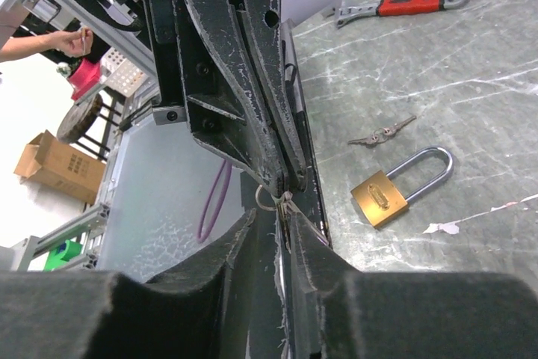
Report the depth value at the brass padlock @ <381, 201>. 14.2 inches.
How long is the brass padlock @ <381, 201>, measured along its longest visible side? 4.6 inches.
